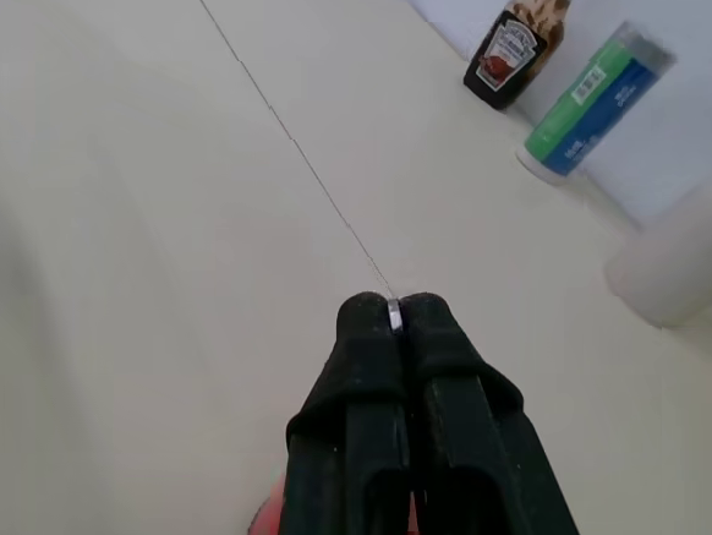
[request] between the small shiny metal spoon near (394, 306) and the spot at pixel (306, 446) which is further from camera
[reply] The small shiny metal spoon near (394, 306)
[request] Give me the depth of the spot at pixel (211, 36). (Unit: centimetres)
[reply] 38.2 centimetres
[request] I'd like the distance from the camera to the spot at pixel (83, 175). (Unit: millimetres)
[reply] 230 millimetres
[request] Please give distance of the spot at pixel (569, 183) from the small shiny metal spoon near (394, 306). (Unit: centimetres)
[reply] 49.9 centimetres
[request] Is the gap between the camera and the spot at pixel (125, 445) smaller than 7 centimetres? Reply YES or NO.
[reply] NO
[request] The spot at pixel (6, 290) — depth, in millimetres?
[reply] 176 millimetres
